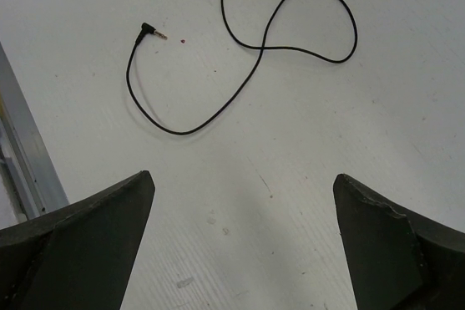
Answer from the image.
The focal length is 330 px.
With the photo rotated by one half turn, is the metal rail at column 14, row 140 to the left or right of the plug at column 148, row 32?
Right.
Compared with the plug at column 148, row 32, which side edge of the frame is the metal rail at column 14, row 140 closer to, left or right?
Left.
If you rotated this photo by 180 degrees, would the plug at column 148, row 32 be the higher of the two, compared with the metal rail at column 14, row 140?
No.
